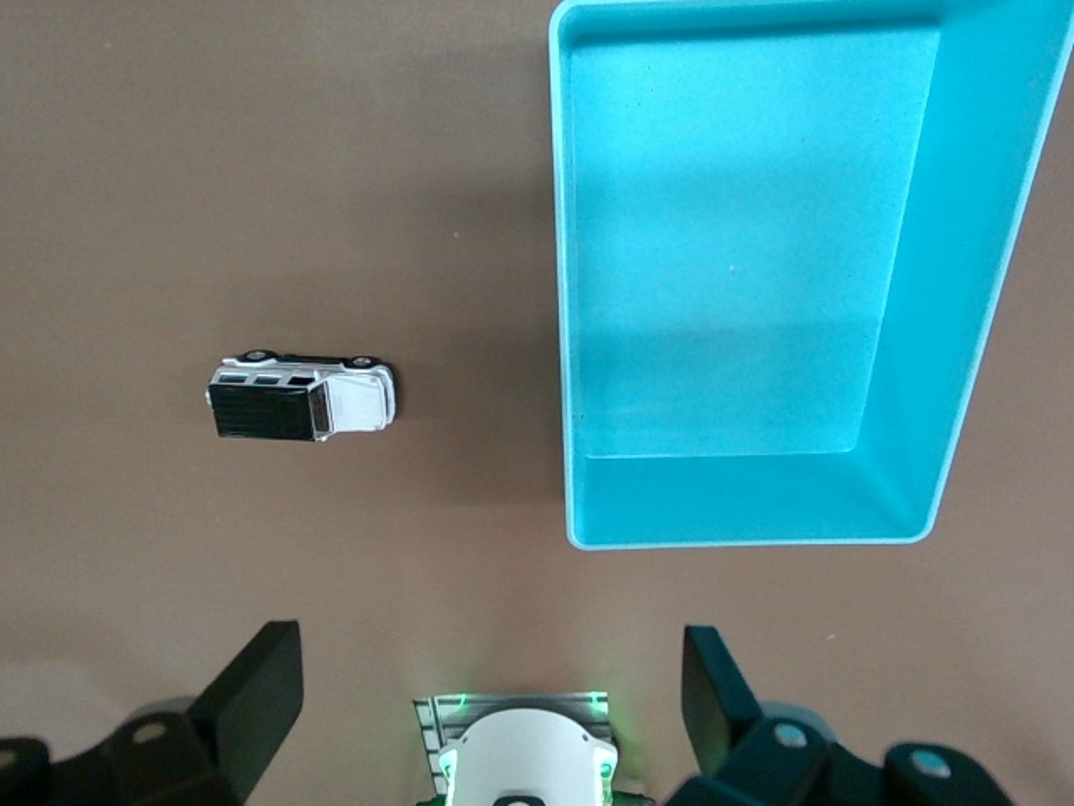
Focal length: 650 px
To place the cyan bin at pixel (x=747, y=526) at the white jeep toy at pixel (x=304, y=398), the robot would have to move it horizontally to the left in the image.
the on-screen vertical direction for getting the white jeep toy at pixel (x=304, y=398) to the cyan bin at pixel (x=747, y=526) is down
